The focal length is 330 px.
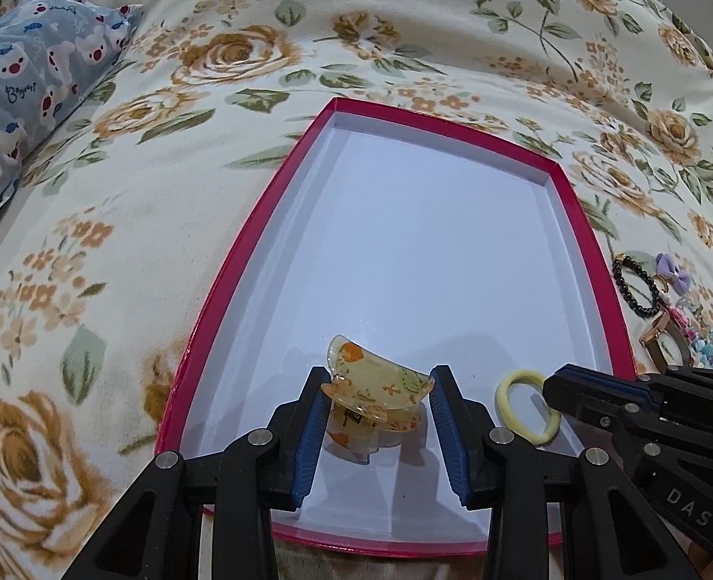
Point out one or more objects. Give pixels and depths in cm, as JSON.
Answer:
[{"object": "red-rimmed tray", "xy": [247, 269], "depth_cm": 15.1}]

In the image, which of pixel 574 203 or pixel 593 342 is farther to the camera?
pixel 574 203

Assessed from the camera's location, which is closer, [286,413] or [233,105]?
[286,413]

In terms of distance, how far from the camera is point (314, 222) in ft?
0.624

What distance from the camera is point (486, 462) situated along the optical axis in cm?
6.9

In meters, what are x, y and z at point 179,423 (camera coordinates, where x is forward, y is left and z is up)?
(0.101, 0.067, -0.049)

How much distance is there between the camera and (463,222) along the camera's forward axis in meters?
0.208

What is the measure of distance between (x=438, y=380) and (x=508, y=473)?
48mm

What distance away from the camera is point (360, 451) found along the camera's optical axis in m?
0.119

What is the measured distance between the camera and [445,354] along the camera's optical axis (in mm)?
152

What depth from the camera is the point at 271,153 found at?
23.8 cm

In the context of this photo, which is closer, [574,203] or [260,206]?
[260,206]

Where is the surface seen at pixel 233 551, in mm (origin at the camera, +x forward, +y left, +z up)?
(42, 24, -48)

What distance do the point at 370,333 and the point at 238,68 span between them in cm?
41.6

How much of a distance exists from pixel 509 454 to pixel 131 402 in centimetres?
17.2

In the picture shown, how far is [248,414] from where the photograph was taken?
0.125 metres

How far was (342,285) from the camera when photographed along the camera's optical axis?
6.58 inches

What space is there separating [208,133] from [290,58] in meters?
0.196
